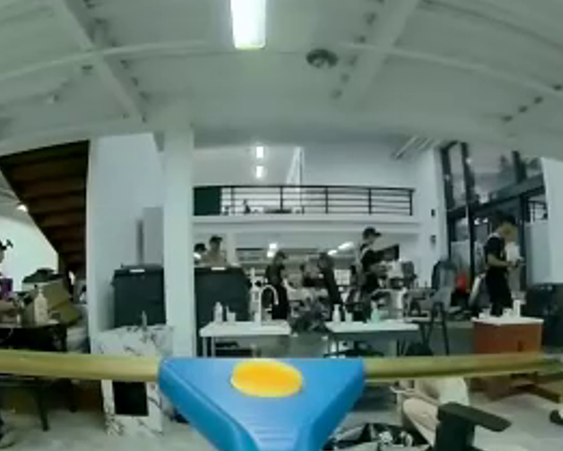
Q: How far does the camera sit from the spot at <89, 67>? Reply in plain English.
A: The camera is 2.34 m from the spot at <89, 67>.
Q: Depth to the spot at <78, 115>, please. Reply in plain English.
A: I'd estimate 2.82 m.
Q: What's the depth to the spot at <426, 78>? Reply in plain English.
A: It's 2.76 m away.
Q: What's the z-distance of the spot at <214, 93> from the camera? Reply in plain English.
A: Roughly 2.96 m.
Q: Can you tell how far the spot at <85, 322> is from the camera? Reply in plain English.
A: Roughly 2.97 m.
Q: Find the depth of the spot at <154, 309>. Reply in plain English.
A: Estimated at 2.81 m.
